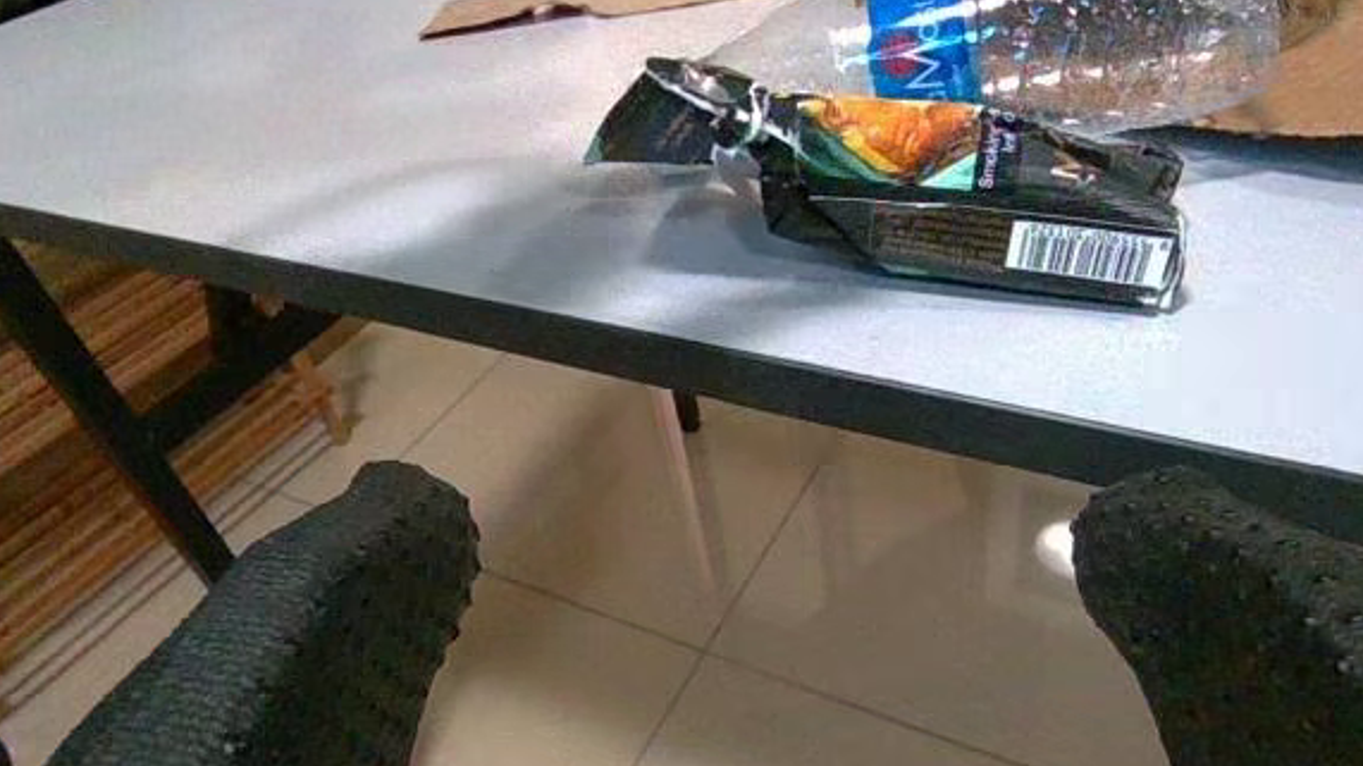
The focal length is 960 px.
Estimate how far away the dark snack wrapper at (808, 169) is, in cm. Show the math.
Physical size ~ 12.6 cm
Opposite edges: (595, 138), (1183, 226)
Size in the image = sqrt((1183 - 595)**2 + (226 - 138)**2) = 595 px
Depth = focal length * physical size / size in the image = 960 * 12.6 / 595 = 20.3 cm
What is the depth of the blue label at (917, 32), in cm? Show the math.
Physical size ~ 2.3 cm
Opposite edges: (871, 37), (969, 27)
Size in the image = sqrt((969 - 871)**2 + (37 - 27)**2) = 99 px
Depth = focal length * physical size / size in the image = 960 * 2.3 / 99 = 22.3 cm
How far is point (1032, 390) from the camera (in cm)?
18.6
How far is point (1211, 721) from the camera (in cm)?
8.0
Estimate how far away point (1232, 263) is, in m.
0.203
